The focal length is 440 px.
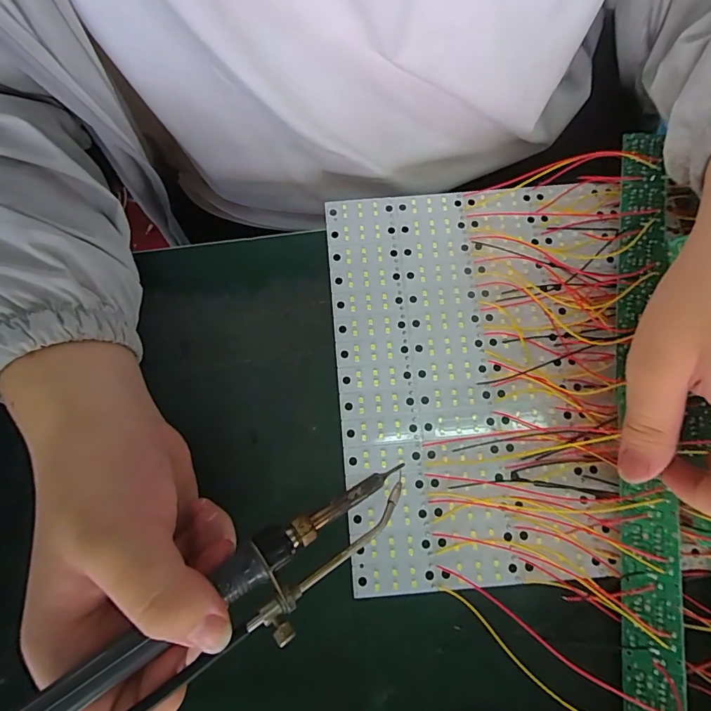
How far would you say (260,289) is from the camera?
0.282 m

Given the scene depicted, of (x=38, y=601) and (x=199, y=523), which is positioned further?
(x=199, y=523)

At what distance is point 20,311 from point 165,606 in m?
0.150

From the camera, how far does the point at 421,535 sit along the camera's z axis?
0.806 feet

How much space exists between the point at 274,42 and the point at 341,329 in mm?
156

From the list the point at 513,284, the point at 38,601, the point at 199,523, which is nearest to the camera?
the point at 38,601

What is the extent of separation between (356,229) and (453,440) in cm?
14.7

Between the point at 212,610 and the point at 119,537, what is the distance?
43mm

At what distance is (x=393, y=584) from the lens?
0.784 ft

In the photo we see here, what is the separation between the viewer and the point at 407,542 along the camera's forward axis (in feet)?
0.802

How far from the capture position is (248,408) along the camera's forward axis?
0.263 meters

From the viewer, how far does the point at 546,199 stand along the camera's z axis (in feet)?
0.961

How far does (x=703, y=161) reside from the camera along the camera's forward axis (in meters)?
0.215

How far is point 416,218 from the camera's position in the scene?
28.9 centimetres

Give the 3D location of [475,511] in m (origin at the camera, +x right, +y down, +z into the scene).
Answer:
(0.068, 0.088, 0.248)

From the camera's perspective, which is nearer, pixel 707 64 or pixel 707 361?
pixel 707 361

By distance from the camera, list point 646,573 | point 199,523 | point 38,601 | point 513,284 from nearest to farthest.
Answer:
point 38,601
point 199,523
point 646,573
point 513,284

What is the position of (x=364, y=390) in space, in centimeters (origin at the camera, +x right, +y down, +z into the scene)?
(0.5, 2.1, 26.6)

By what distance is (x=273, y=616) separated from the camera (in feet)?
0.589

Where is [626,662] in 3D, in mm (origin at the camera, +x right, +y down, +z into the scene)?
(138, 157, 224)

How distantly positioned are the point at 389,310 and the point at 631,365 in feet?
0.438

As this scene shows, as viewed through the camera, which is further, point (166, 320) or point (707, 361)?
point (166, 320)

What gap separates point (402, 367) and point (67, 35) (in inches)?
9.83
